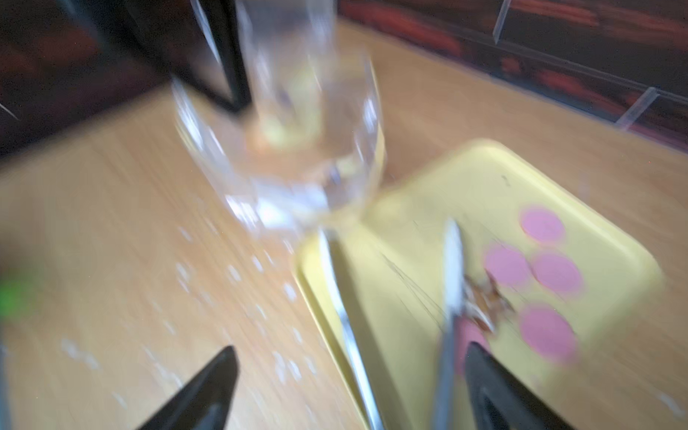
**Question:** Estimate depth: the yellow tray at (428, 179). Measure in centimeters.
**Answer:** About 31.4cm.

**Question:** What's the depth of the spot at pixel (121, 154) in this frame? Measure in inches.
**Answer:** The spot at pixel (121, 154) sits about 14.8in away.

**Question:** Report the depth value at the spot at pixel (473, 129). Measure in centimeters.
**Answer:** I'd estimate 36.4cm.

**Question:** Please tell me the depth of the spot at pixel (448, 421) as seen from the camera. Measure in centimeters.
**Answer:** About 18.7cm from the camera.

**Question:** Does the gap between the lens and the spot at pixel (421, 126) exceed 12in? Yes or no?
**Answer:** Yes

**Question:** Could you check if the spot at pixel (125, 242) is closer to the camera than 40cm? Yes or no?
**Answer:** Yes

